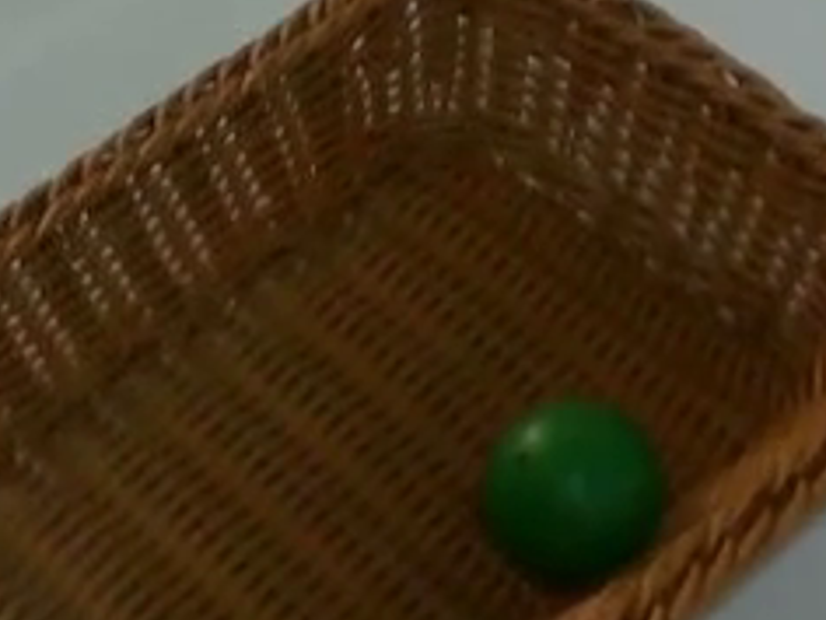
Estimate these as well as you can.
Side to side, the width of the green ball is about 4.5 cm.
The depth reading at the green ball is 50.8 cm.
